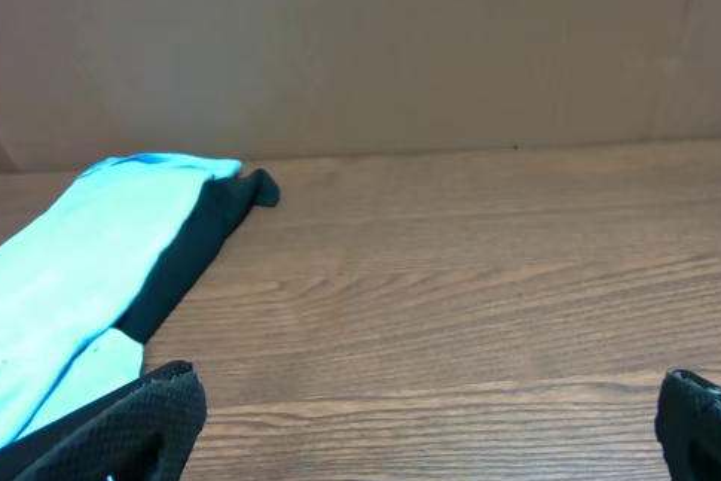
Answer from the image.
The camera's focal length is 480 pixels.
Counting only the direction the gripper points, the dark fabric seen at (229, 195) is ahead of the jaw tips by 37 centimeters.
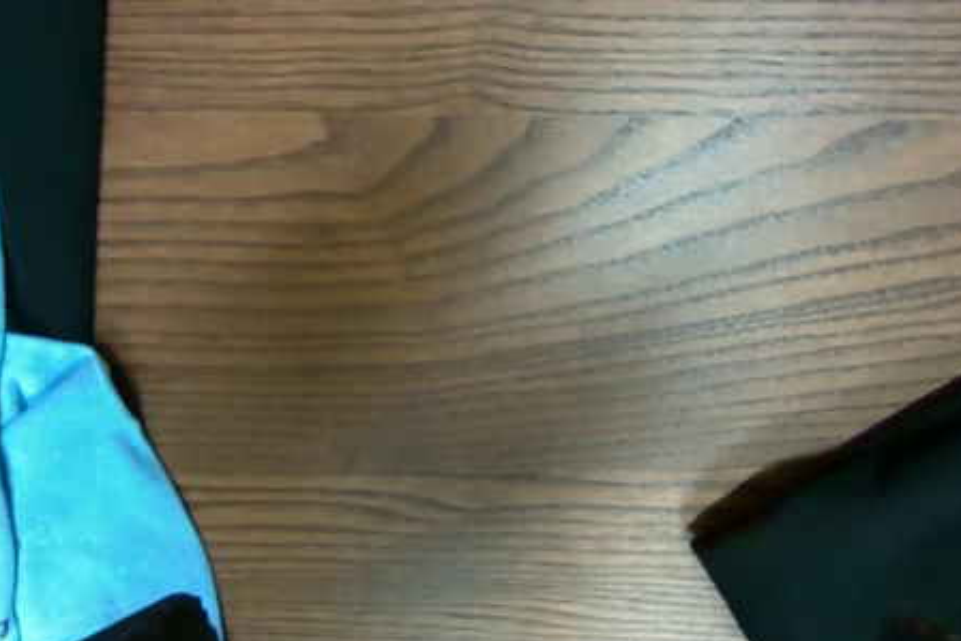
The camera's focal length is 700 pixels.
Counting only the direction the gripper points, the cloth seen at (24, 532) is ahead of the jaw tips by 12 centimeters.
